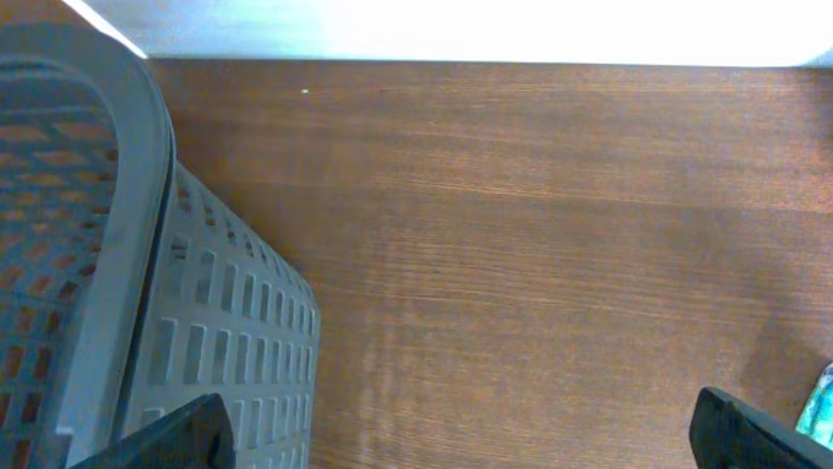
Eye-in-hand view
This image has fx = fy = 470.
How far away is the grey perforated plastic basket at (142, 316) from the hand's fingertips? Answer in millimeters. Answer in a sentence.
From the end effector fingertips to the grey perforated plastic basket at (142, 316) it is 135 millimeters.
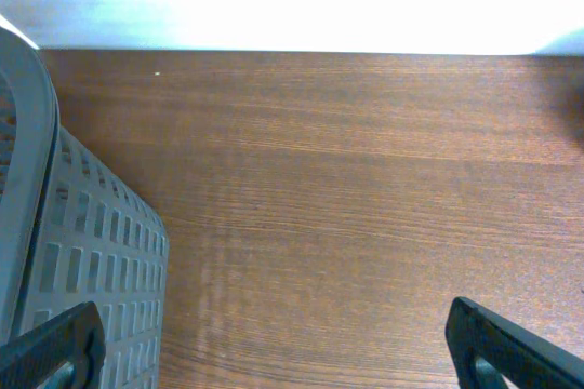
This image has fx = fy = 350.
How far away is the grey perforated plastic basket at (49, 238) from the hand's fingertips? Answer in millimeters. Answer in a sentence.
From the end effector fingertips to the grey perforated plastic basket at (49, 238) it is 158 millimeters.
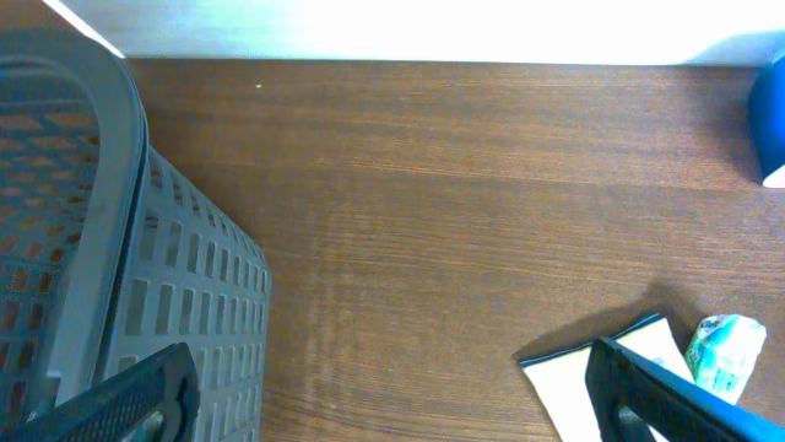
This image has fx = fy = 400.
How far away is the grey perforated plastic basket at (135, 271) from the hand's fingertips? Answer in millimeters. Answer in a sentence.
From the end effector fingertips to the grey perforated plastic basket at (135, 271) it is 158 millimeters.
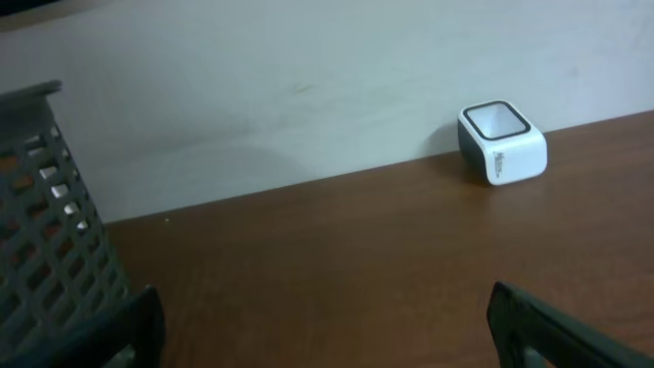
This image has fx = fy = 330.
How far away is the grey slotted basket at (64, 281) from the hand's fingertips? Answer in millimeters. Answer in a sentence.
From the end effector fingertips to the grey slotted basket at (64, 281) it is 326 millimeters.
